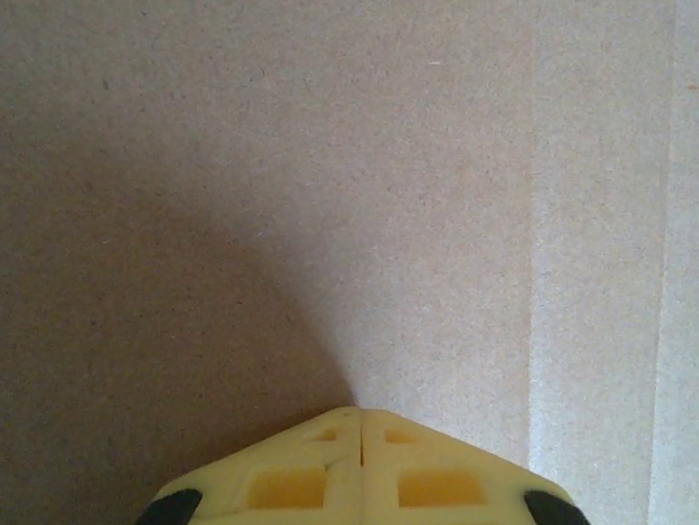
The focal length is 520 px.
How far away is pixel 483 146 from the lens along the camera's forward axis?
10.4cm

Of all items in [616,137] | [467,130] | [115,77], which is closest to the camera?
[115,77]

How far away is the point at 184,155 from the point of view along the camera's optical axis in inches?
3.00

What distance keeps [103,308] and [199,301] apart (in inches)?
0.54

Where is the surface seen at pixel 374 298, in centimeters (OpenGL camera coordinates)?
(0.5, -0.7, -9.7)

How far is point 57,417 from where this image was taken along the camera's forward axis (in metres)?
0.075

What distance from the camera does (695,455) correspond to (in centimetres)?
16.9

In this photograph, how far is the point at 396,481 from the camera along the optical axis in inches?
2.74

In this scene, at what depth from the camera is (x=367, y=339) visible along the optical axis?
0.098 m

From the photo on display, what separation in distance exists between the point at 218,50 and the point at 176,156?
0.057ft

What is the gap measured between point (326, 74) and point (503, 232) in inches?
2.02

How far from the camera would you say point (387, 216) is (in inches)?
3.76

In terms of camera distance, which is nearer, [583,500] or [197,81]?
[197,81]

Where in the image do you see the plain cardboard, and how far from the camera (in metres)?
[326,128], 0.087 metres

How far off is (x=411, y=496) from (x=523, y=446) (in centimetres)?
6.2

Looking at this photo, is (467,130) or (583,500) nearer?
(467,130)

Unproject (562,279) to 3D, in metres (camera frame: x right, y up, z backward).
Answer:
(0.051, -0.004, -0.123)

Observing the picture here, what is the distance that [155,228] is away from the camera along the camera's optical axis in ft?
0.250
